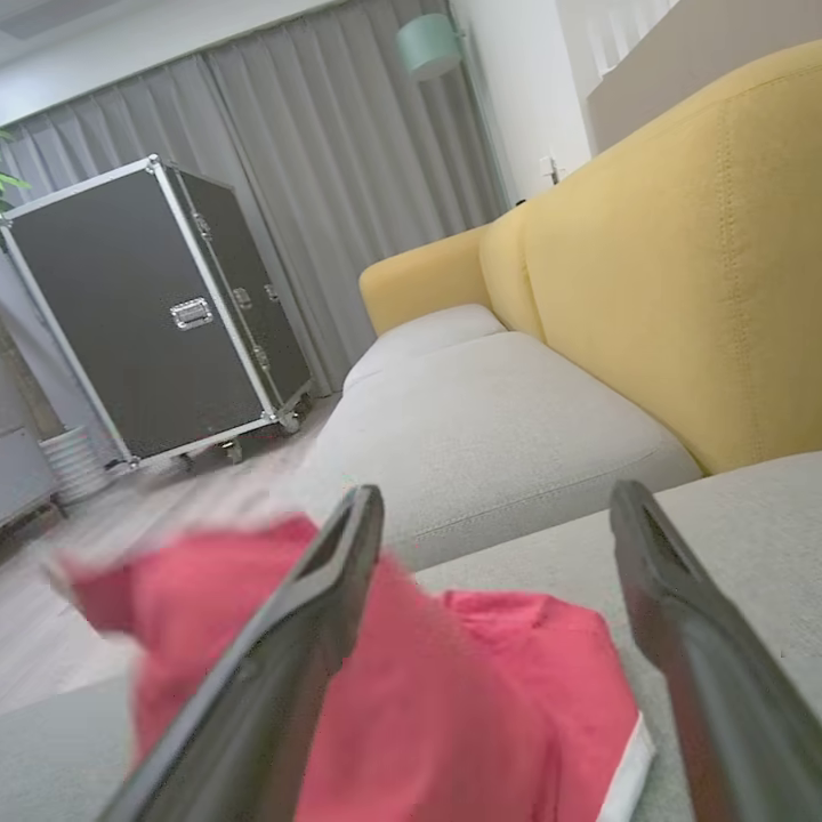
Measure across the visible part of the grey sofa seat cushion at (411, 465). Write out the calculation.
Real size ~ 45.4 cm
Edges: (296, 503), (620, 397)
Size in the image = sqrt((620 - 296)**2 + (503 - 397)**2) = 341 px
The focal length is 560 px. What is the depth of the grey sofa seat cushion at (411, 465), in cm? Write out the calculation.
Distance = focal length * real size / size in the image = 560 * 45.4 / 341 = 74.6 cm
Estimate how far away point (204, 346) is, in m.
2.43
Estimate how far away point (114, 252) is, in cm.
227.7
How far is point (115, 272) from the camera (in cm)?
229.9
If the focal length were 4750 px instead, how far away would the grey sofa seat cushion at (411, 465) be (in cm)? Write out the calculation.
Distance = focal length * real size / size in the image = 4750 * 45.4 / 341 = 632.4 cm
